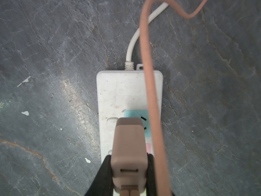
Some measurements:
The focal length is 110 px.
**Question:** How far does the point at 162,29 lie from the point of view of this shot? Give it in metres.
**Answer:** Approximately 0.144 metres.

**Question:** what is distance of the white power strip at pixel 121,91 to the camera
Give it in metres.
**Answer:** Roughly 0.127 metres.

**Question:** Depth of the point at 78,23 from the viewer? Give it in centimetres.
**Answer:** I'd say 14.0 centimetres.

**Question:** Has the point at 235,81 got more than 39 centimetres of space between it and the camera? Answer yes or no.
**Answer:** No.

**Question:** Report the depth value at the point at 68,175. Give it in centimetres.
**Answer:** 18.7 centimetres from the camera.

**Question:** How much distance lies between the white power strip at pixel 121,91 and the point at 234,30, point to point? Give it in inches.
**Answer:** Just about 6.6 inches.

